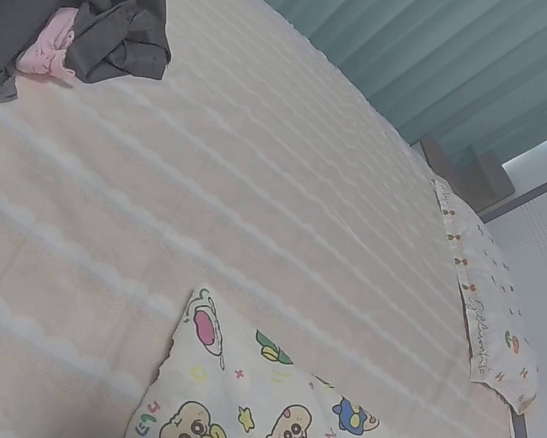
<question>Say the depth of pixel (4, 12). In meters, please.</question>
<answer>Around 0.247 meters</answer>
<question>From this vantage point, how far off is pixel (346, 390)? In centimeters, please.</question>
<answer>Around 39.6 centimeters</answer>
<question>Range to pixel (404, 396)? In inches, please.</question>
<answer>Around 18.8 inches</answer>
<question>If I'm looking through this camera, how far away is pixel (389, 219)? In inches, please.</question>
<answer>Around 30.6 inches</answer>
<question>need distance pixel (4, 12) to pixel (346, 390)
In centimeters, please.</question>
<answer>Around 54.8 centimeters</answer>
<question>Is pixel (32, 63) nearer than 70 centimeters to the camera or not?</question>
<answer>Yes</answer>
